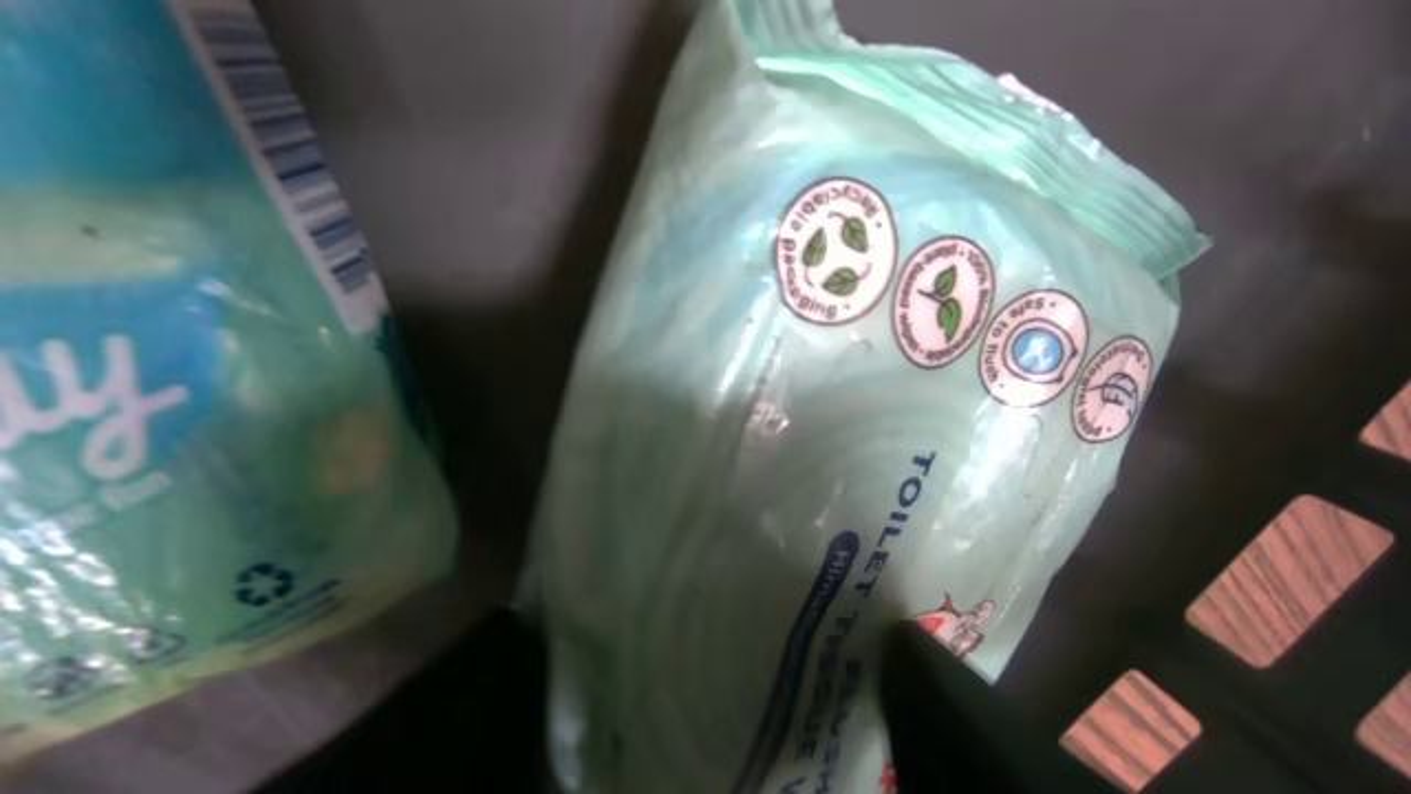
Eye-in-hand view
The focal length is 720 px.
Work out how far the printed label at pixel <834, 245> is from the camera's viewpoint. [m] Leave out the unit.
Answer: 0.073
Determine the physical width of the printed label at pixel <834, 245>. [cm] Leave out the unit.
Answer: 1.3
